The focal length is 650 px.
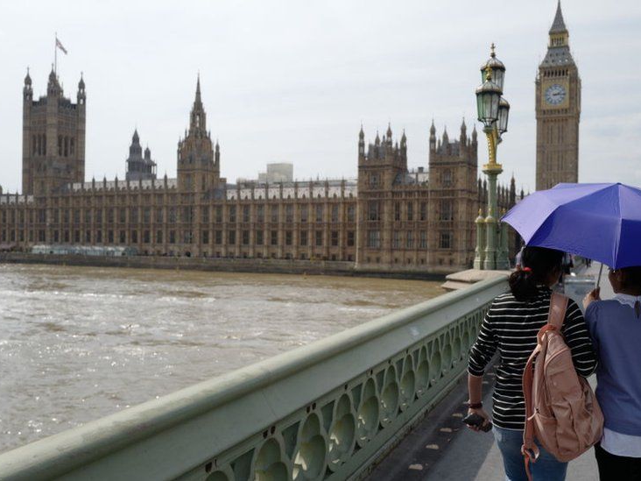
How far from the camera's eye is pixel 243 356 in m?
18.1

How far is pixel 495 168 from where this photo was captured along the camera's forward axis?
1561cm

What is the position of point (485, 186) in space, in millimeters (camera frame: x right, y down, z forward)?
(19132, -6294, 74749)

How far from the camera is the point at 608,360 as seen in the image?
10.8 feet

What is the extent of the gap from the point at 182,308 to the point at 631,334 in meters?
29.3

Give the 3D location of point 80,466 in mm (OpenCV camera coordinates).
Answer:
(-800, 753, 2229)

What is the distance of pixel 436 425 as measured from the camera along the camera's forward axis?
620cm

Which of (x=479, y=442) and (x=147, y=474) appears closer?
(x=147, y=474)

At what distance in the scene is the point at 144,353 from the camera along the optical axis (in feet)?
61.1

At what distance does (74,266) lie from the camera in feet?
269

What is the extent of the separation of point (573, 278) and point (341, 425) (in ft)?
44.5

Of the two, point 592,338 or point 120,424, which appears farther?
point 592,338

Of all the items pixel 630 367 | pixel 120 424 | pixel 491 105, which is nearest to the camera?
pixel 120 424

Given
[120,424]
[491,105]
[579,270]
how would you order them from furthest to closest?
1. [579,270]
2. [491,105]
3. [120,424]

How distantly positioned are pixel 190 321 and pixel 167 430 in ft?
78.2

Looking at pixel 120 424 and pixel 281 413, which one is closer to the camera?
pixel 120 424

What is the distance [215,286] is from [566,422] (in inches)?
1833

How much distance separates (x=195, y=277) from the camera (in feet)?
205

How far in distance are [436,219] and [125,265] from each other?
1504 inches

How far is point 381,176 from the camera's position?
243ft

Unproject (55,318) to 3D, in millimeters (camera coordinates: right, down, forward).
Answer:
(-10583, 3122, 26829)

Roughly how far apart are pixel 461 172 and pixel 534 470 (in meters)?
66.7

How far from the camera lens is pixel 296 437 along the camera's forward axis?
366cm
